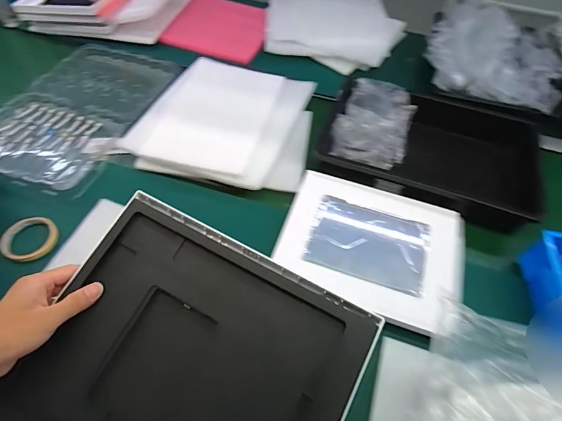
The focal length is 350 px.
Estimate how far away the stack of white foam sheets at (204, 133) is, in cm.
81.3
